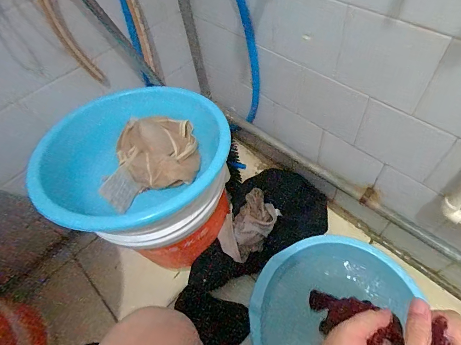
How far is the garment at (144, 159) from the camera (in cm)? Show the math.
Edge pixels: (106, 178), (195, 178)
Actual size ≈ 18.1 cm
Apparent size = 195 - 106 = 89 px
Focal length ≈ 290 px
Distance from the camera = focal length × actual size / apparent size = 290 × 18.1 / 89 = 59.0 cm
